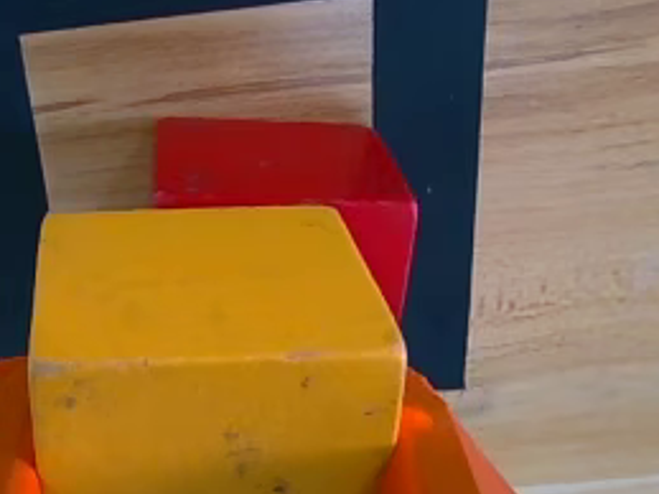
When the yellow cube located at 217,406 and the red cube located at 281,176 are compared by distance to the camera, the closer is the yellow cube.
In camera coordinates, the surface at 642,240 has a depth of 8.2 inches.
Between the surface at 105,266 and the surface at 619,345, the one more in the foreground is the surface at 105,266.
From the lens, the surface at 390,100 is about 7.5 inches away.
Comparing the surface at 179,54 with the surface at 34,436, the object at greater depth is the surface at 179,54.
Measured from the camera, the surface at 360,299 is 5.0 inches away.
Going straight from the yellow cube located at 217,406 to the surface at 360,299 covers 0.9 inches.
